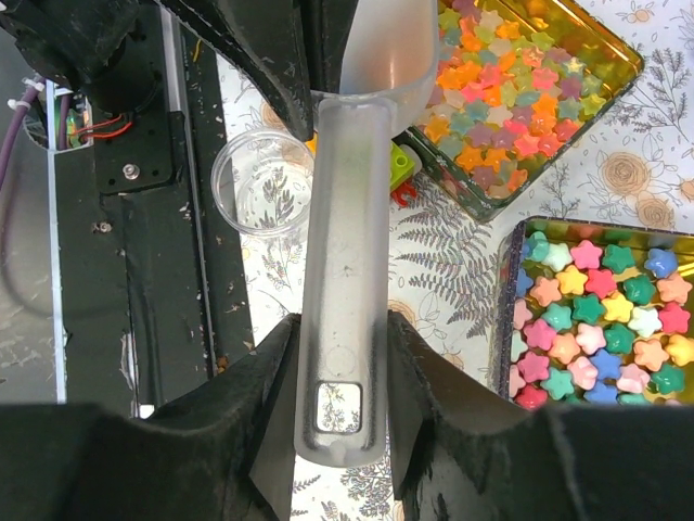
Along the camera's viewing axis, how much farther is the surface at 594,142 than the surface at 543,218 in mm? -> 66
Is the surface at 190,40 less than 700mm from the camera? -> yes
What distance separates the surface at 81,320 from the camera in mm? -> 393
